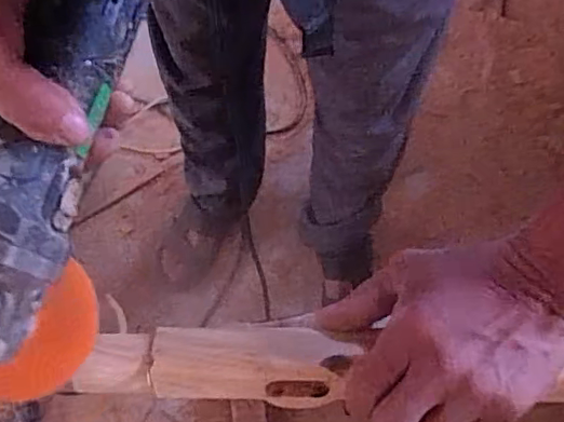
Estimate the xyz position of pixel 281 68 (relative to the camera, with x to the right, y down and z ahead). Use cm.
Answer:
(-0.5, -29.5, 131.3)

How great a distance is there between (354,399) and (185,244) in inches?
32.56

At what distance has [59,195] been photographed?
0.315 metres

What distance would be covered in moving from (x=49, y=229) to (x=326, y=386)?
186mm

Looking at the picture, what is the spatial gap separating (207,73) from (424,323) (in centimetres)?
66.6

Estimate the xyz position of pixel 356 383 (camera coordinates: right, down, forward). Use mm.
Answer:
(43, 103, 354)

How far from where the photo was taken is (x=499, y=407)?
0.319 meters

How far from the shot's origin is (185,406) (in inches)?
41.53

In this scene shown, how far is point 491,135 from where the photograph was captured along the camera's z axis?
128.9 centimetres

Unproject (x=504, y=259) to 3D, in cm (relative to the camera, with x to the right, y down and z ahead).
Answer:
(12.1, 2.8, 34.0)

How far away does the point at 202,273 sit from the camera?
3.730ft

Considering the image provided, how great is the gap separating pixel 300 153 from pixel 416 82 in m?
0.532

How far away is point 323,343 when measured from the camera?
1.178 feet

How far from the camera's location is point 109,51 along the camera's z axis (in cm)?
33.2

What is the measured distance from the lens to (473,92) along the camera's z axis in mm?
1336

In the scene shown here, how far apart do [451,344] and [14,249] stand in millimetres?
228

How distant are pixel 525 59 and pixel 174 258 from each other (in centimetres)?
85.4

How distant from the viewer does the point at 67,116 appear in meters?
0.302
